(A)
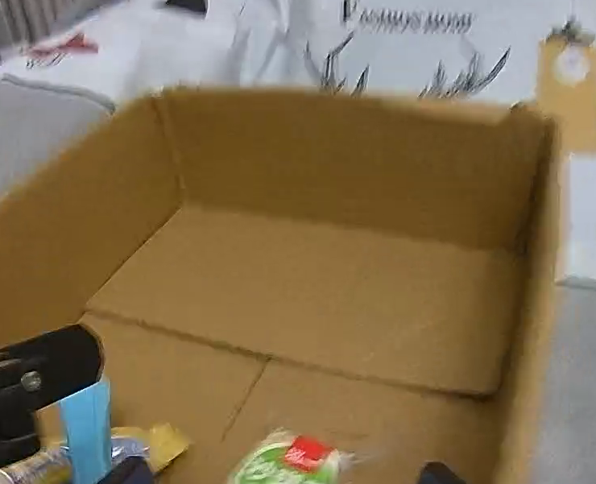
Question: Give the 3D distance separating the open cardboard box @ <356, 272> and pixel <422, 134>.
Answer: 96 mm.

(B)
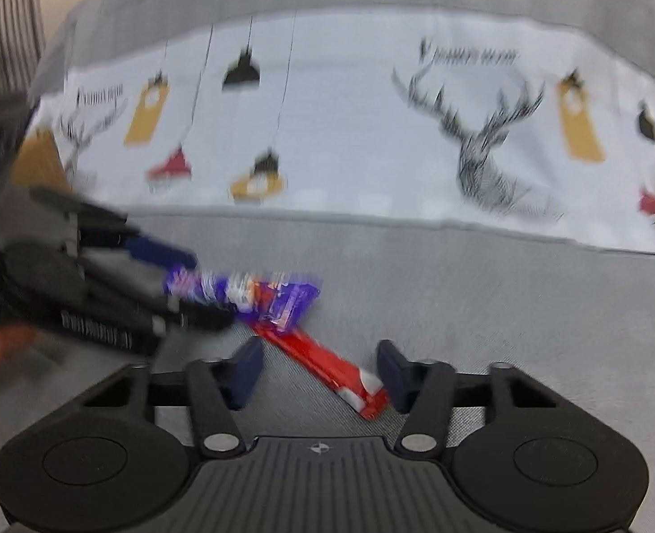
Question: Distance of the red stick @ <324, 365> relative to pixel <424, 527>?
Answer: 146 mm.

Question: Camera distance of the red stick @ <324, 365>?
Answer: 180 mm.

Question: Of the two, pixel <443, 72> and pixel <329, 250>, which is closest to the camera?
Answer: Pixel <329, 250>.

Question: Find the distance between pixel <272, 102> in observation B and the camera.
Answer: 373 mm.

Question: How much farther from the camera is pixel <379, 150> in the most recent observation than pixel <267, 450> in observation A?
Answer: 100 mm.

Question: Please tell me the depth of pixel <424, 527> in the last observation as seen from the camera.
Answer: 36 mm.

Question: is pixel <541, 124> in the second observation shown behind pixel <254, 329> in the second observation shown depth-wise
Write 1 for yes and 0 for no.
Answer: 1

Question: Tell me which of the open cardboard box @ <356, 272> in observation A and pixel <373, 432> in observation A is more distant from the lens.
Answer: The open cardboard box @ <356, 272> in observation A.

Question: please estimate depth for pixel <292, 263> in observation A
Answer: 396 mm.

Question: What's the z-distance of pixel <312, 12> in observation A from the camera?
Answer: 552 mm.

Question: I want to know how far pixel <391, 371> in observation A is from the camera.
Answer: 311 mm.

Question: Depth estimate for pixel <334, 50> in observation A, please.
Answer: 550 mm.

